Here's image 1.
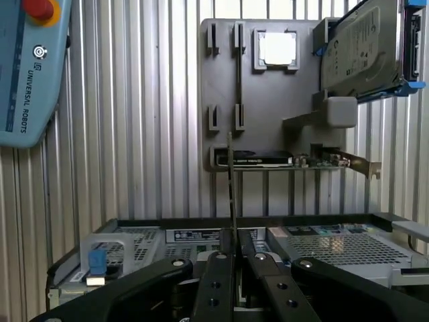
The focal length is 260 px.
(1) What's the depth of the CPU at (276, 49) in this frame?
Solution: 0.361 m
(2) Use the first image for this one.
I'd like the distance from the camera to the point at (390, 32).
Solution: 0.244 m
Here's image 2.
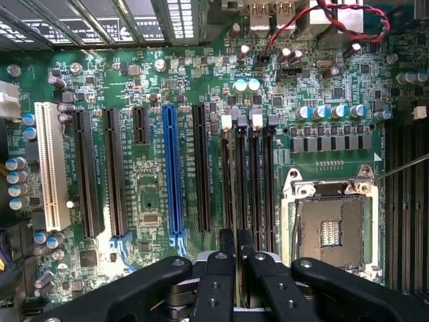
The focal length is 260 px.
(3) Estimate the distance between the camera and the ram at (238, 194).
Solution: 0.194 m
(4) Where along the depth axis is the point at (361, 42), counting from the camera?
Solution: 0.194 m
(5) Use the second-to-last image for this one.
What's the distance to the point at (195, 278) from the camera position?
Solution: 0.103 m
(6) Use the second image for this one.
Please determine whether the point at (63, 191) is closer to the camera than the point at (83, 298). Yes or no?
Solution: no
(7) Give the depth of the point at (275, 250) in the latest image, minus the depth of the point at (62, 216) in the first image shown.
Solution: -0.180 m
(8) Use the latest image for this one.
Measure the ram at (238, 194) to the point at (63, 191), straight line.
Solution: 0.124 m
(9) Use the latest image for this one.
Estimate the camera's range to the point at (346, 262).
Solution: 0.203 m
